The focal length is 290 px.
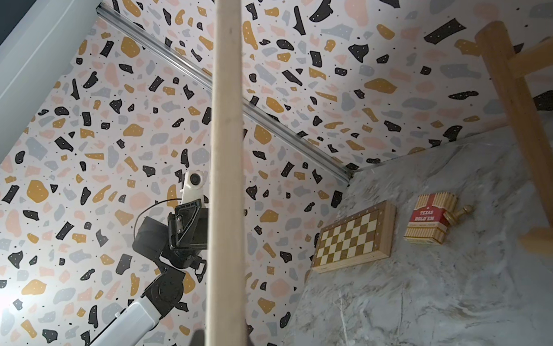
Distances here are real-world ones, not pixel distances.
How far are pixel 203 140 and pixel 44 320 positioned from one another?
652 mm

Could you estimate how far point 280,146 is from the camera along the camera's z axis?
996 millimetres

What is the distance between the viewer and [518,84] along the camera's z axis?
341 mm

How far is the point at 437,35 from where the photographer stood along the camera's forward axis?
54.0 cm

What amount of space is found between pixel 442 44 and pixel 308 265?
0.65 meters

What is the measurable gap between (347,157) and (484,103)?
39.9cm

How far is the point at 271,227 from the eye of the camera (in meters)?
0.95

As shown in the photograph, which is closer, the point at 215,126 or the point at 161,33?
the point at 215,126

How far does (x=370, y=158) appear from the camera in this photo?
36.56 inches

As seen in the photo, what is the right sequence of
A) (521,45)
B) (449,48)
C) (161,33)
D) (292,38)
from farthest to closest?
(161,33) → (292,38) → (449,48) → (521,45)

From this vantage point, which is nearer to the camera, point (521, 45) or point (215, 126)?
point (215, 126)

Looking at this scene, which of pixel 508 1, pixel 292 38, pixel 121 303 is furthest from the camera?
pixel 121 303

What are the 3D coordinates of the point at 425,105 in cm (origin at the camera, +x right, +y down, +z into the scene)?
(29.2, -12.8, 67.2)

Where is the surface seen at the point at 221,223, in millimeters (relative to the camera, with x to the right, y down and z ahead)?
(-13, 11, 67)

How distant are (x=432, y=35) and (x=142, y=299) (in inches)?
25.85

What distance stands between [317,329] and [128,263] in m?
0.54

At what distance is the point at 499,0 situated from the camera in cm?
46.7

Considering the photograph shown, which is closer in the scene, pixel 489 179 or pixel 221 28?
pixel 221 28

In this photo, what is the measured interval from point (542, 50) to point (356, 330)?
19.73 inches

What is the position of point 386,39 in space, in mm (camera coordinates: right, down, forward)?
(189, -224, 580)

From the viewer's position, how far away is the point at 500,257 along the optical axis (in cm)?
47.9

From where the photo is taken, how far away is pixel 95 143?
80.1cm

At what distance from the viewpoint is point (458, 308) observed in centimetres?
48.4
